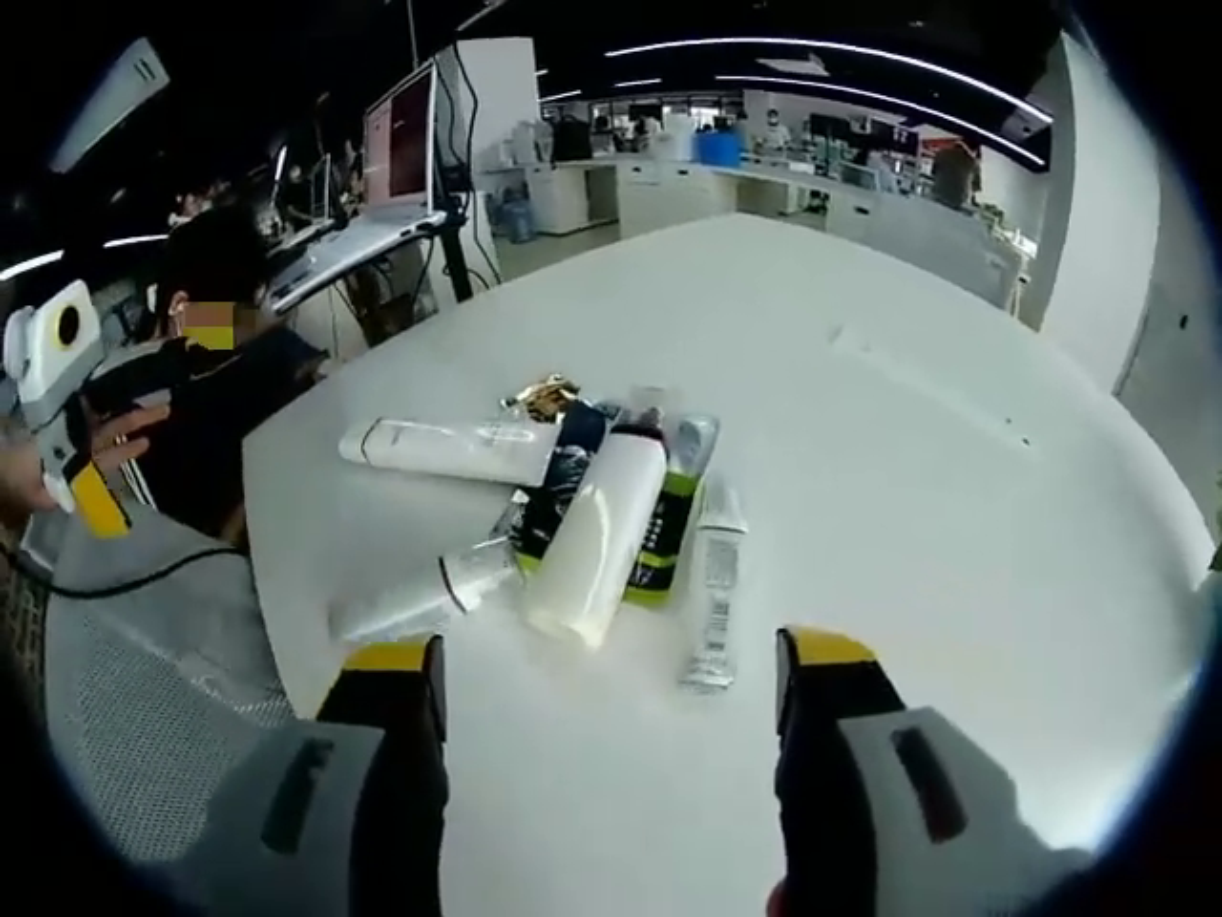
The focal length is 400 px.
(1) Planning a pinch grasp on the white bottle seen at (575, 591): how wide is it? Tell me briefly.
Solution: It measures about 1.6 in.
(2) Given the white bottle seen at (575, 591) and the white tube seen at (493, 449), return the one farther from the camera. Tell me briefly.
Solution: Looks like the white tube.
